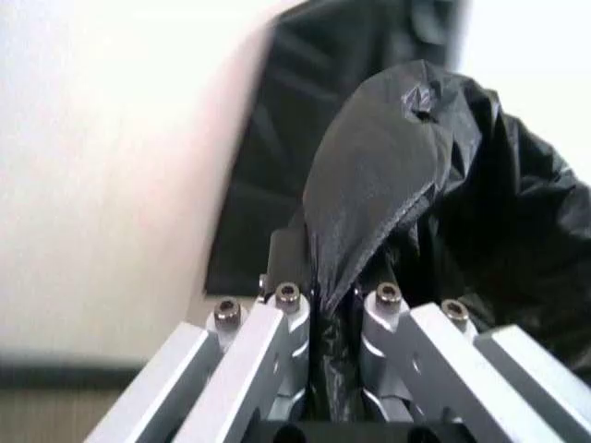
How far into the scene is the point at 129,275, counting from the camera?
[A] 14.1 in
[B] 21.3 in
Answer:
[A] 14.1 in
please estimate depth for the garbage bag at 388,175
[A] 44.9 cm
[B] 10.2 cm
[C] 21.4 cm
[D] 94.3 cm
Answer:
[B] 10.2 cm
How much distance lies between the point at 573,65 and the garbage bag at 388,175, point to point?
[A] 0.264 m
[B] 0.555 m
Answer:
[B] 0.555 m
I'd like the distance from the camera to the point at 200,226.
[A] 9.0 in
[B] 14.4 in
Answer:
[B] 14.4 in
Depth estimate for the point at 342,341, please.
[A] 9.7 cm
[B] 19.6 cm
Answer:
[A] 9.7 cm
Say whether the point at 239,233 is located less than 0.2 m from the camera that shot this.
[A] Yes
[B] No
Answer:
[B] No
